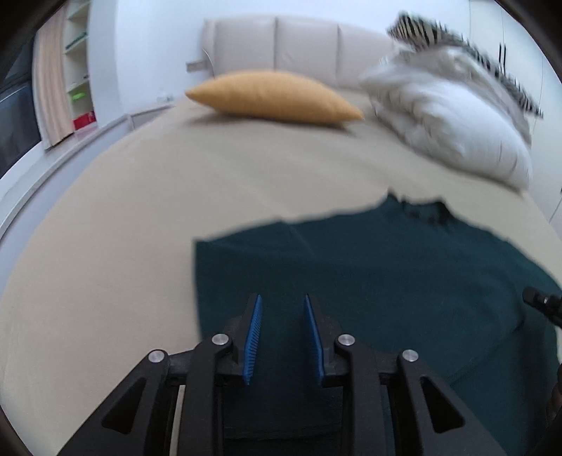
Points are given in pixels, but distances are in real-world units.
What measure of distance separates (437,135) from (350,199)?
15.24 inches

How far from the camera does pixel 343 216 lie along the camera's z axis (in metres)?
0.213

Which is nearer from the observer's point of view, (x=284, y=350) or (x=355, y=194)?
(x=284, y=350)

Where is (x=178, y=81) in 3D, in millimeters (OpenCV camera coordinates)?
(-906, -1420, 1361)

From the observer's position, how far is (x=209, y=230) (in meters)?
0.190

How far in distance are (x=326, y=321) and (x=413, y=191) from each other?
0.281 metres

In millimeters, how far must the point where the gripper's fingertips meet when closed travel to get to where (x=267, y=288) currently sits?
20

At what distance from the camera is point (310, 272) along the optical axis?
158 millimetres

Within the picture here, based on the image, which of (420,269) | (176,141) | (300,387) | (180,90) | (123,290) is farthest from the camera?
(180,90)

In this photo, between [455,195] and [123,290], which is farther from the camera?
[455,195]

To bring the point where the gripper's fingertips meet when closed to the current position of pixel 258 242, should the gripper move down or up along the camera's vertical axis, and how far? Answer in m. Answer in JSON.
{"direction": "up", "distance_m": 0.034}

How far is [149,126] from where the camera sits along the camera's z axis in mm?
492

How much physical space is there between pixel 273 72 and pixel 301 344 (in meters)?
0.595

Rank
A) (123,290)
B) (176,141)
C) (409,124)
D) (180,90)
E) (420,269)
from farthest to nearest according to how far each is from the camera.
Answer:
(180,90)
(409,124)
(176,141)
(420,269)
(123,290)

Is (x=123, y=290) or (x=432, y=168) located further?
(x=432, y=168)

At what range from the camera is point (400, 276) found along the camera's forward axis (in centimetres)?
15.9

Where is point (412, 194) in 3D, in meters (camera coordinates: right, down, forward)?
(0.193, -0.068, 0.268)

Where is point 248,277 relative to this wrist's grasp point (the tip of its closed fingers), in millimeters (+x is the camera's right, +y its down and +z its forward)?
(-23, -8, 23)

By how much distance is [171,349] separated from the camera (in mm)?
111

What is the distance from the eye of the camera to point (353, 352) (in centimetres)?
6.8

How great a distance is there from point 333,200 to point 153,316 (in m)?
0.211

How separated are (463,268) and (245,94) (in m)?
0.516

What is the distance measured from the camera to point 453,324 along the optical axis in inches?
4.81

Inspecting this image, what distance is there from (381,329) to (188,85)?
2107mm

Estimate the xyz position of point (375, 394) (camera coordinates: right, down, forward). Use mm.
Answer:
(28, 46, 48)

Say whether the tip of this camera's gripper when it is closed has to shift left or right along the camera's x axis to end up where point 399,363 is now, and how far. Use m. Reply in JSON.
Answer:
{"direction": "right", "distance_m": 0.045}

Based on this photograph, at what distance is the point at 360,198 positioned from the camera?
247 mm
